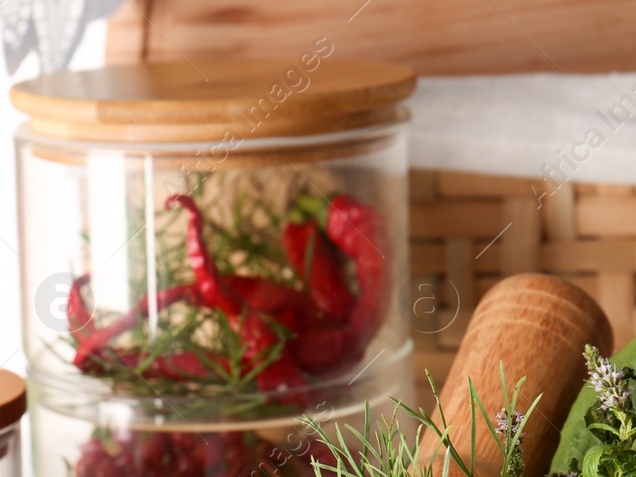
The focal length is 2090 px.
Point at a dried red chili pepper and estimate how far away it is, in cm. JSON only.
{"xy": [361, 252], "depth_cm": 61.2}
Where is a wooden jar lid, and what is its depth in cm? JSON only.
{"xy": [214, 99], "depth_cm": 58.3}
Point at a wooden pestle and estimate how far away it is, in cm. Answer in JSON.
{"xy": [527, 352], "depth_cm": 52.9}
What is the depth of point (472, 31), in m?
0.710
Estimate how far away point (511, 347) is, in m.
0.531
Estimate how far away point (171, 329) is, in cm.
59.3
